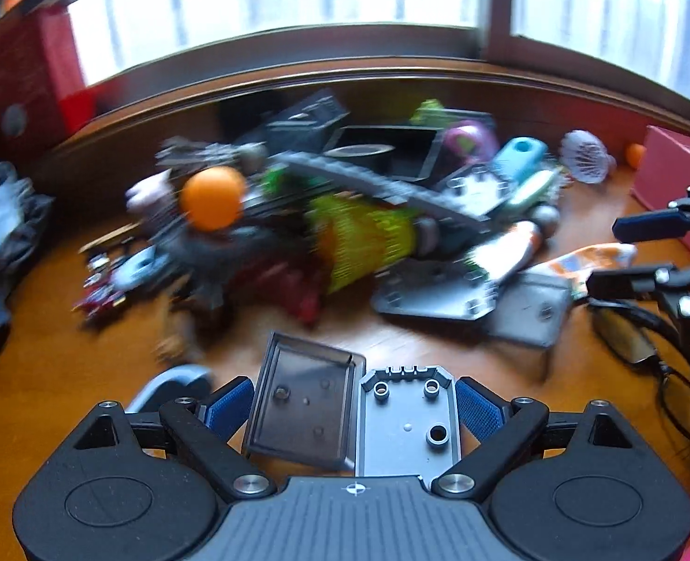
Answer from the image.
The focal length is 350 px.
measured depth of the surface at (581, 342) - 0.18 metres
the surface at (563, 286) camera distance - 0.19 metres
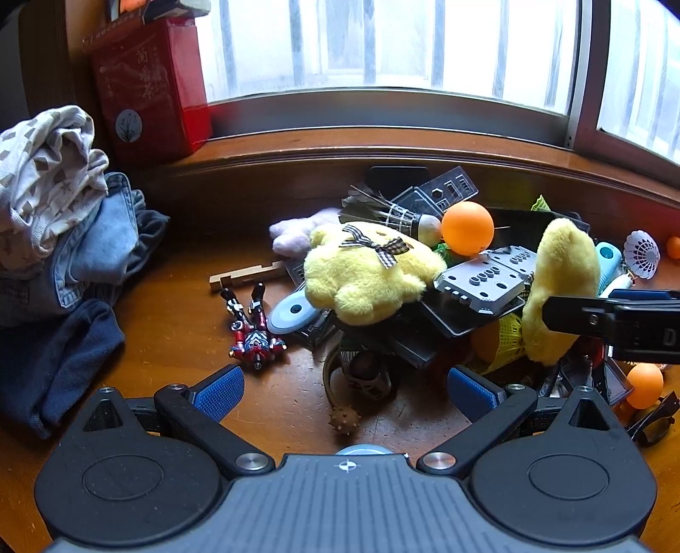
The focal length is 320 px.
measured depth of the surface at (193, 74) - 0.31 metres
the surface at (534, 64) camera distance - 0.40 metres
